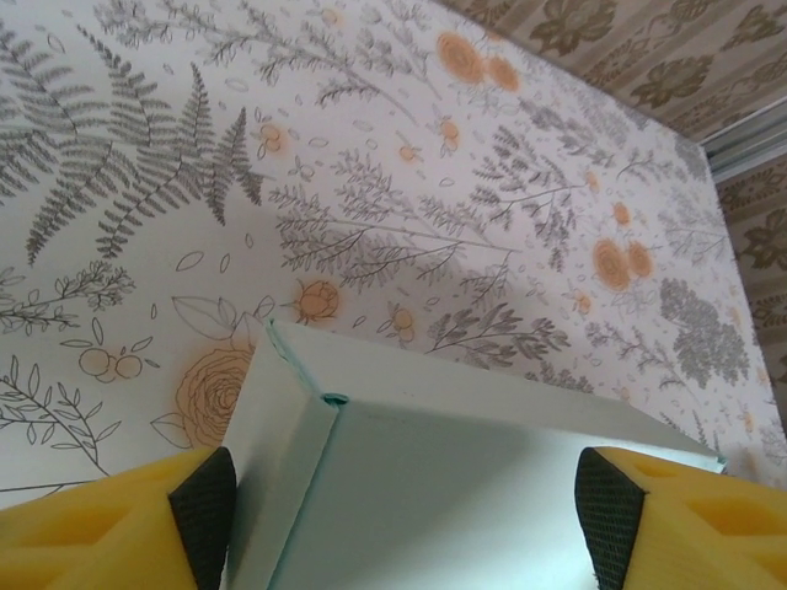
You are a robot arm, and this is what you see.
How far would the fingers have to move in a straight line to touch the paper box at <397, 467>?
approx 0.004 meters
